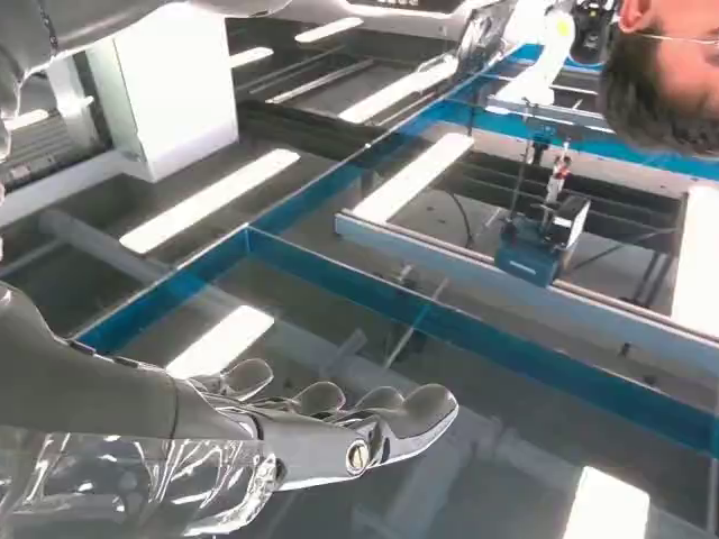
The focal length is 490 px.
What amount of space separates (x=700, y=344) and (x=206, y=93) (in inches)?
138.64

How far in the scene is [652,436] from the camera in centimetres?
208.2

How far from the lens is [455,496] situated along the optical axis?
1829 millimetres

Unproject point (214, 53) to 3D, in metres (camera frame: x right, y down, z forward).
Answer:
(-1.121, -1.663, 3.659)

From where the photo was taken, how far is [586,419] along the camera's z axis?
2.125 metres

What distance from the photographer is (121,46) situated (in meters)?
3.002

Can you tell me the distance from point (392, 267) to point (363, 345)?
603 millimetres

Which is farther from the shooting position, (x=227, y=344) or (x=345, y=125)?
(x=345, y=125)

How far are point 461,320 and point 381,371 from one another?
0.436 meters

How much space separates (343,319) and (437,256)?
1.920 feet

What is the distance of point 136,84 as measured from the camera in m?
3.181

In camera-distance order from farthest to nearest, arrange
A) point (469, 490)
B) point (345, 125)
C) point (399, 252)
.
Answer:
point (345, 125)
point (399, 252)
point (469, 490)

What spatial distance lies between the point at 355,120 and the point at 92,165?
6.984 feet

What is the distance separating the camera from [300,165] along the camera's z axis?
3.666 meters

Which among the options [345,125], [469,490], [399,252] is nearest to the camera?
[469,490]

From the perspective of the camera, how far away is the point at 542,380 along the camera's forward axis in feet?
7.129

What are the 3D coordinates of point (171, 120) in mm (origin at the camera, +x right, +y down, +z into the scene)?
(-1408, -1113, 3538)

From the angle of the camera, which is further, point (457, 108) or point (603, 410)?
point (457, 108)

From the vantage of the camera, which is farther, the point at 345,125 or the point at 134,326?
the point at 345,125

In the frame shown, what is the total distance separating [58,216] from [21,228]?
0.258m

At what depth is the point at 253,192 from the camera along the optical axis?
3.323 meters

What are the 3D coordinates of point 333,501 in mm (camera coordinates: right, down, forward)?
(-102, 879, 1816)

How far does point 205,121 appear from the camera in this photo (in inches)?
150.44
